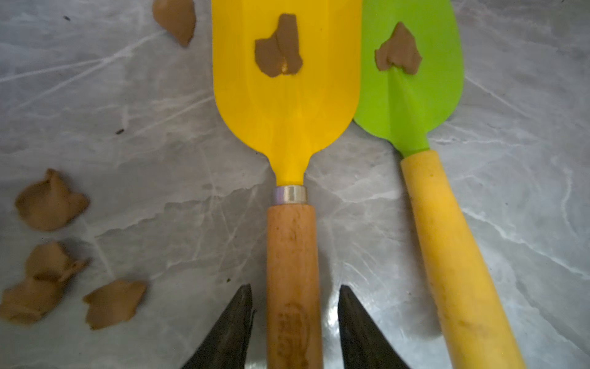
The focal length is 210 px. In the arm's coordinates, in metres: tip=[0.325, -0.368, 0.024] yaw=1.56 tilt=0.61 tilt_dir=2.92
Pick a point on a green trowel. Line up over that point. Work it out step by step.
Green trowel: at (404, 104)
Going straight down, the gripper lands at: (293, 299)
Gap right in the image ~ 0.061 m
Gap up in the image ~ 0.092 m
Image right, in the arm's axes = (cos(yaw), sin(yaw)) = (cos(1.56), sin(1.56)) = (0.011, 1.000)
Image up, in the arm's axes = (-sin(yaw), cos(yaw)) = (-1.000, 0.011)
Move = gap right * image right + gap up * image up = 0.061 * (0.011, 1.000) + 0.092 * (-1.000, 0.011) = (-0.091, 0.062) m
New position = tip + move = (0.325, -0.368) + (-0.091, 0.062) = (0.234, -0.306) m
Length of the move = sqrt((-0.091)**2 + 0.062**2) = 0.110 m
Lined up already (within 0.02 m)? 0.110 >= 0.02, so no
